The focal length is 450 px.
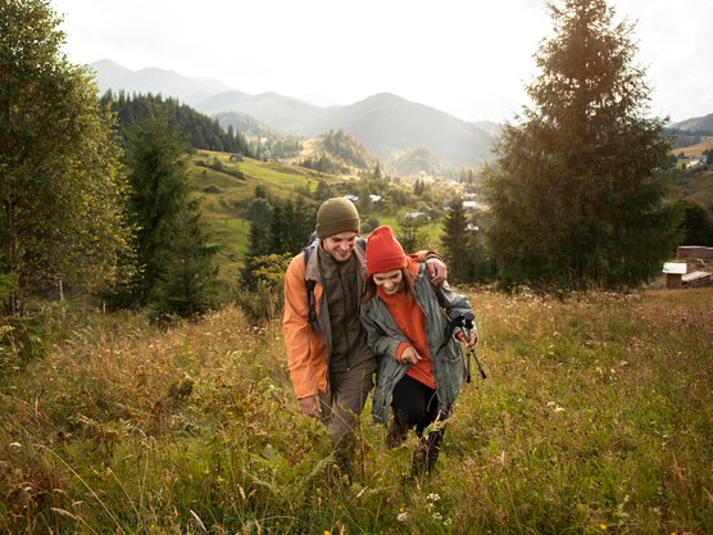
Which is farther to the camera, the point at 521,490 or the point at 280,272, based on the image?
the point at 280,272

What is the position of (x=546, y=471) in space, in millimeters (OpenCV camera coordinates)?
(1219, 1305, 2834)

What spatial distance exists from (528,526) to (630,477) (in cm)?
71

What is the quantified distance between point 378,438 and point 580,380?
2.54 metres

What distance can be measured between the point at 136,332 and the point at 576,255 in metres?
13.1

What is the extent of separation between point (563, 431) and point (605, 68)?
14787 millimetres

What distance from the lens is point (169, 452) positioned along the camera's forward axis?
3367mm

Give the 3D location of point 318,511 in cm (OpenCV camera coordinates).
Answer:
(-23, 147, 272)

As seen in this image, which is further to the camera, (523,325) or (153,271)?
(153,271)

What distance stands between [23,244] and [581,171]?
690 inches

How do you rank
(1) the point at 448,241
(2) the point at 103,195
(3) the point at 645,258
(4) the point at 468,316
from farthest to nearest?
(1) the point at 448,241 > (2) the point at 103,195 > (3) the point at 645,258 > (4) the point at 468,316

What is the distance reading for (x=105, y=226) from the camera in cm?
1708

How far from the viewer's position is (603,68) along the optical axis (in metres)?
14.4

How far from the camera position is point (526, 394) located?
5060mm

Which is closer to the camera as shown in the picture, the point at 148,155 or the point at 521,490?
the point at 521,490

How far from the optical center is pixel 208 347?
310 inches

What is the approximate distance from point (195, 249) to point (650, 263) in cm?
1545

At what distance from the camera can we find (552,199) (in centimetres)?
1480

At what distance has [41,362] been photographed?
6494mm

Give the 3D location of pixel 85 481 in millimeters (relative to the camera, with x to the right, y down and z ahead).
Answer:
(-1699, 1343, 2852)

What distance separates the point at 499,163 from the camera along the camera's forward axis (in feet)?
53.1

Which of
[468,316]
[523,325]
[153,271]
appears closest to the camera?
[468,316]

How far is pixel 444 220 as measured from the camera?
180 feet
